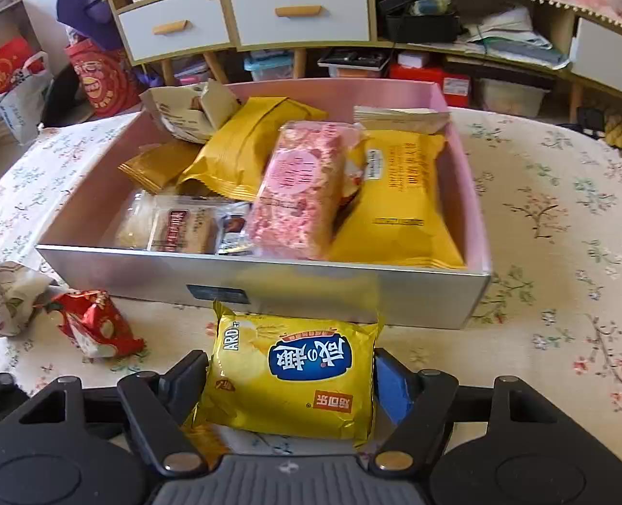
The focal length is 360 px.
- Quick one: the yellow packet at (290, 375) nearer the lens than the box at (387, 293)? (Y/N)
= Y.
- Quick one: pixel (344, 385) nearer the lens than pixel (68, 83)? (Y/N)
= Y.
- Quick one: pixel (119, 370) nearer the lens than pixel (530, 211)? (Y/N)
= Y.
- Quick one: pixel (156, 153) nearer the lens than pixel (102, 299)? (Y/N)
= N.
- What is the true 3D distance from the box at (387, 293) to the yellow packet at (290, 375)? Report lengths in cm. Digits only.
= 5.7
